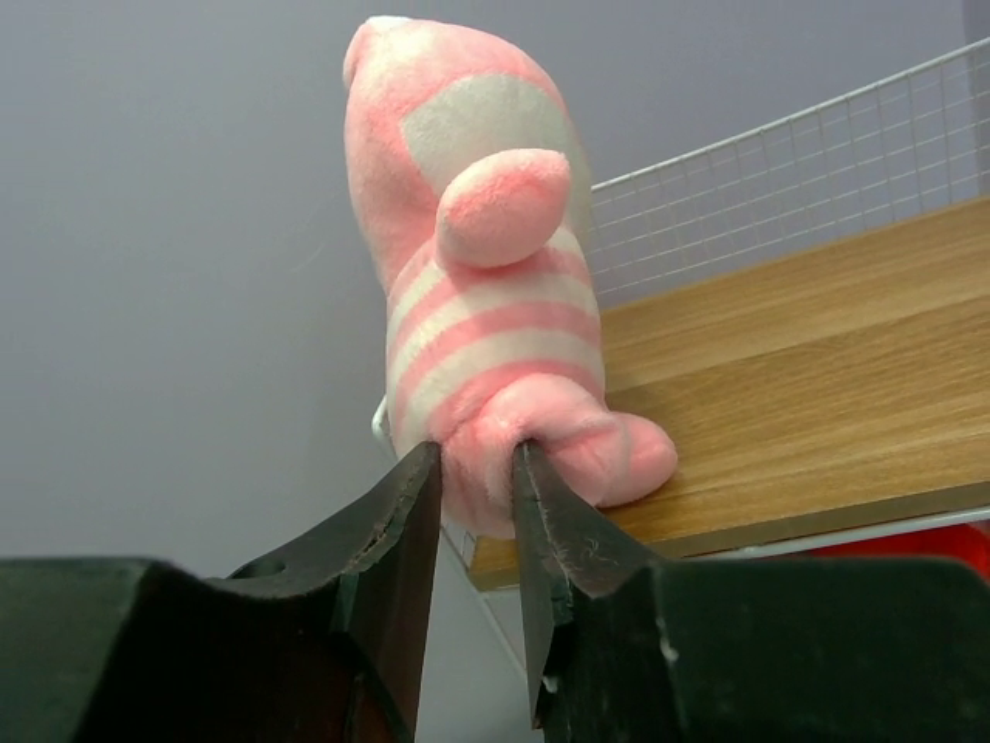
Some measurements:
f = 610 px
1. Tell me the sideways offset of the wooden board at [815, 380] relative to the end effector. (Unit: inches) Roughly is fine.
5 inches right or so.
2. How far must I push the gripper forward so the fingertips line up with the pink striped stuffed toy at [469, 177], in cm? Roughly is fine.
That'd be 5 centimeters.
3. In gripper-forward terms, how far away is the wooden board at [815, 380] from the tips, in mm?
It's 63 millimeters.
